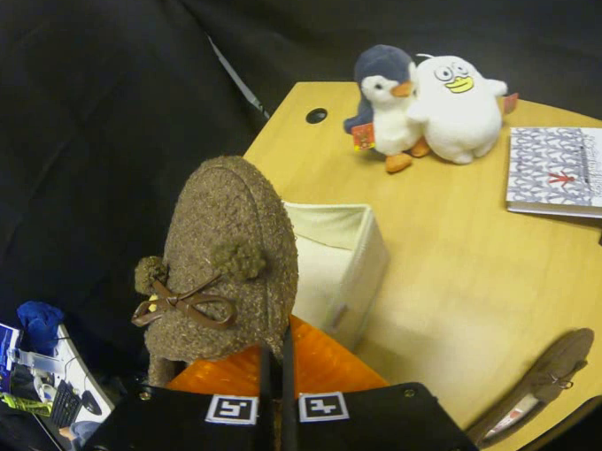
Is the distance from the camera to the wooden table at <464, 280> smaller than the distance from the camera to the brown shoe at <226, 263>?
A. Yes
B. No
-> B. No
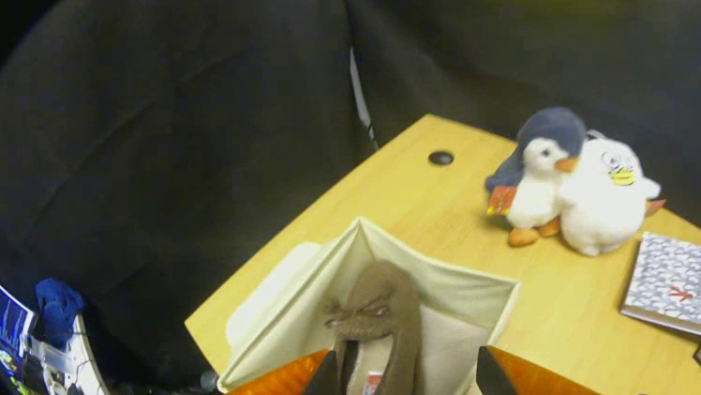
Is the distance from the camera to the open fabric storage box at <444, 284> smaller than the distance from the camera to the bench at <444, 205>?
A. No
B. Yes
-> B. Yes
